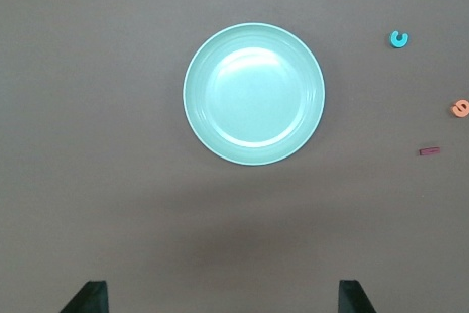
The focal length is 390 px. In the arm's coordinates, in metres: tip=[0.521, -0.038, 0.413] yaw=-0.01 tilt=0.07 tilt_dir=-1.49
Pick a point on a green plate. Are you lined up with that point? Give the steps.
Green plate: pixel (253, 85)
Where the gripper would land: (240, 139)
Gap right in the picture ≈ 0.020 m
Gap up in the picture ≈ 0.077 m
Picture right, in the arm's axes = (cos(yaw), sin(yaw)) = (cos(-0.01), sin(-0.01)) = (1.000, -0.010)
Picture up, in the arm's axes = (-sin(yaw), cos(yaw)) = (0.010, 1.000)
Move = gap right × picture right + gap up × picture up = 0.020 × (1.000, -0.010) + 0.077 × (0.010, 1.000) = (0.021, 0.077) m
Target = tip + move = (0.521, -0.038) + (0.021, 0.077) = (0.542, 0.039) m
Distance to move = √(0.021² + 0.077²) = 0.080 m
Lined up (within 0.02 m)? 0.080 ≥ 0.02, so no
